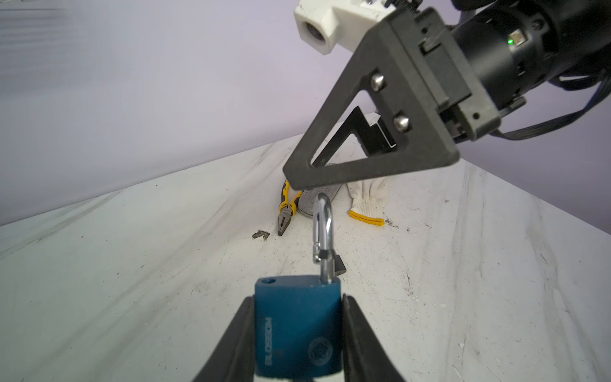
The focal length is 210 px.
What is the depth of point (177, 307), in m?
0.31
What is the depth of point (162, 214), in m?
0.43
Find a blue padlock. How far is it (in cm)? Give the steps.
Position in the image: (298, 303)
Endpoints: (255, 287), (340, 286)
Span in pixels = √((340 − 255)² + (287 − 286)²) = 85 px
Actual span ≈ 3.6 cm
Distance from the camera = focal length × actual span / span in pixels = 210 × 3.6 / 85 = 8.9 cm
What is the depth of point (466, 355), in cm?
27.4
